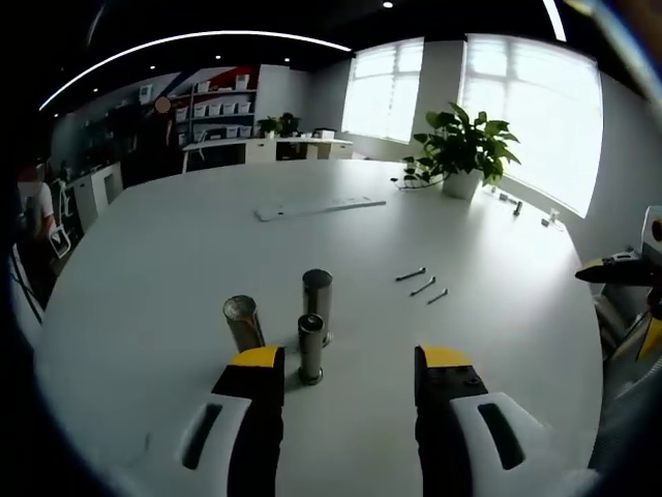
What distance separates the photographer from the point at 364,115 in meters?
3.286

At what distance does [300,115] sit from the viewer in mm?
4538

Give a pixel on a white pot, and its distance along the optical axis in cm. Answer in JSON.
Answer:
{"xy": [460, 185], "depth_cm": 69.0}

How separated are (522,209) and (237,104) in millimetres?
5107

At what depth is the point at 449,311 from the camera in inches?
8.59

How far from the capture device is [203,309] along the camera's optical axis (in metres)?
0.175

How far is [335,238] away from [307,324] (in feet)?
0.736

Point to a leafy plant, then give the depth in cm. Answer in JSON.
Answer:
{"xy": [460, 139], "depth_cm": 61.7}

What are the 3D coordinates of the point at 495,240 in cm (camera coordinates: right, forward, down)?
(35.3, 42.4, -2.8)

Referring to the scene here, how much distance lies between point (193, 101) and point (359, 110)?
349.8cm

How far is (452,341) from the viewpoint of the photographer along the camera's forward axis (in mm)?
182

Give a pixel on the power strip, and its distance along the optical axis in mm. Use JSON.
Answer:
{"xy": [322, 207], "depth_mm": 428}

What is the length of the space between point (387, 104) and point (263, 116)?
288.6 cm

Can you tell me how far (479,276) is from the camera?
28.5 centimetres

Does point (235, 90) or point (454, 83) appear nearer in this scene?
point (454, 83)

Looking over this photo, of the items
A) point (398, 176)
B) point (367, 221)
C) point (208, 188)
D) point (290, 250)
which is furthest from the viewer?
point (398, 176)

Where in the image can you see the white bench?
(154,269)

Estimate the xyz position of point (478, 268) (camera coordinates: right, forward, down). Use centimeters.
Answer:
(21.4, 30.5, 2.5)

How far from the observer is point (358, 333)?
7.19 inches

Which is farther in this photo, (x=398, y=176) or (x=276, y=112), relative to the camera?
(x=276, y=112)

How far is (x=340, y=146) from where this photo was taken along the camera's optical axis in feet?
9.740
